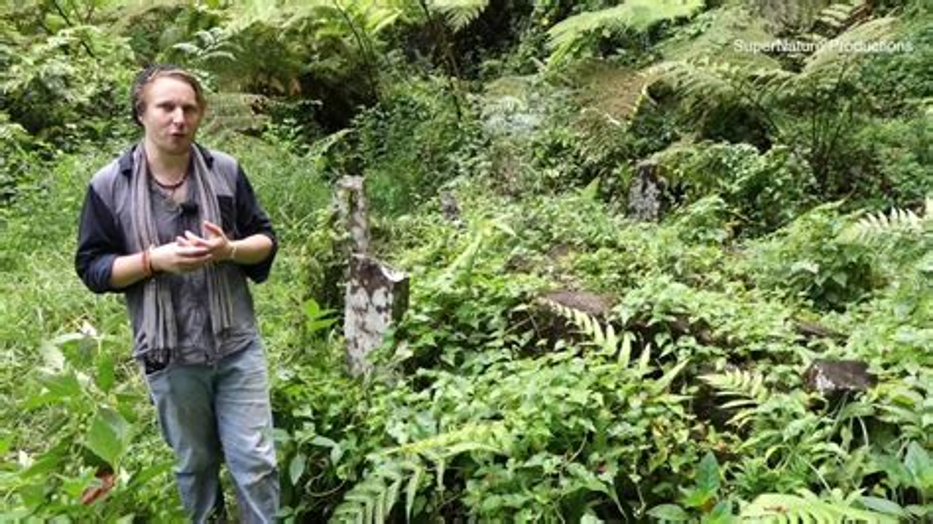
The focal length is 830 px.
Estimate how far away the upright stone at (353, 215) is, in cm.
413.3
